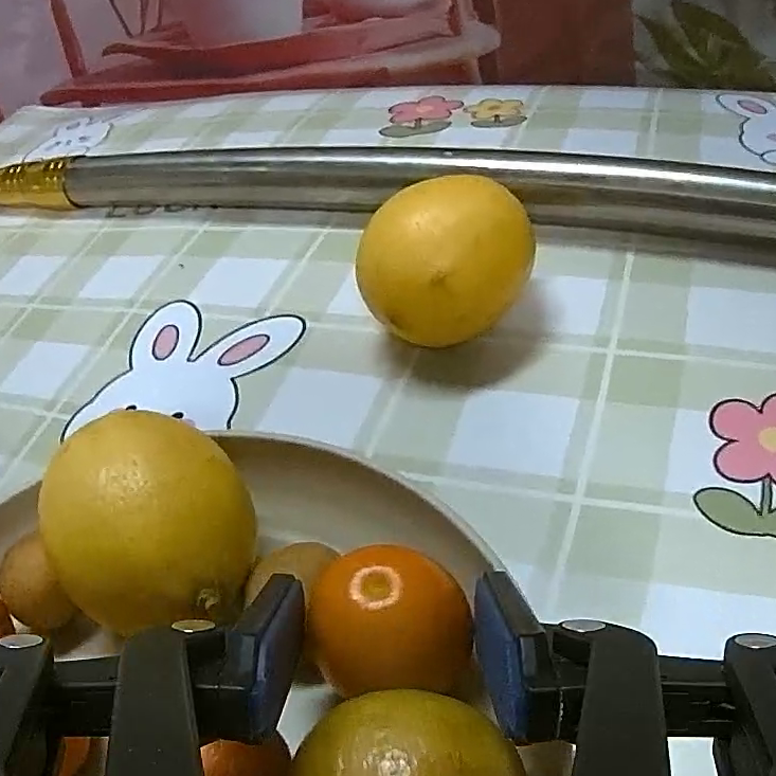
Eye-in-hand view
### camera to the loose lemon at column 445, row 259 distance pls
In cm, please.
about 23.6 cm

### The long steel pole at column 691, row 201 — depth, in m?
about 0.268 m

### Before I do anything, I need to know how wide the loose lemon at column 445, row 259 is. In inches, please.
about 2.4 in

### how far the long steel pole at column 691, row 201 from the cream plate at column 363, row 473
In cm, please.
about 16.4 cm

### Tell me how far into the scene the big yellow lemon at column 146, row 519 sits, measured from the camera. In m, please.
about 0.170 m

